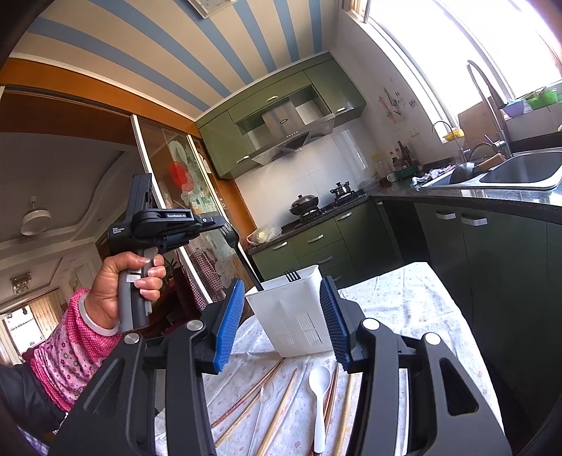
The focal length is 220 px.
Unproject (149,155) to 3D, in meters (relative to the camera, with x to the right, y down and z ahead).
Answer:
(-0.937, -0.551, 1.292)

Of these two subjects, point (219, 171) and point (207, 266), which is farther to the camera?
point (219, 171)

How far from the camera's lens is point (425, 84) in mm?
1002

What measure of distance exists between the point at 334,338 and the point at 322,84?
2431mm

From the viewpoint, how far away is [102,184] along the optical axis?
85.53 inches

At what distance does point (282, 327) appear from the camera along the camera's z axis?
377mm

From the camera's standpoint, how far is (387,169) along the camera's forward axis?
2109 mm

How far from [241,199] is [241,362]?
2316 millimetres

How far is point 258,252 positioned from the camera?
82.53 inches

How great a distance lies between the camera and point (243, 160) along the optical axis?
216.6 cm

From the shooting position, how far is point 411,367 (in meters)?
0.060

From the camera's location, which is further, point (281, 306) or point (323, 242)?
point (323, 242)

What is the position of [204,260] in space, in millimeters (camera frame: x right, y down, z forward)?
(-530, 206, 1467)

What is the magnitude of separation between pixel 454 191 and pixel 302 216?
1.687 meters

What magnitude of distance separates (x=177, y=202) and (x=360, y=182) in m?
1.935

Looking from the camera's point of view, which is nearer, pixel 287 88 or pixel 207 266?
pixel 207 266

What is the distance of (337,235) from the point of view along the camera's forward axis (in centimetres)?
193.9
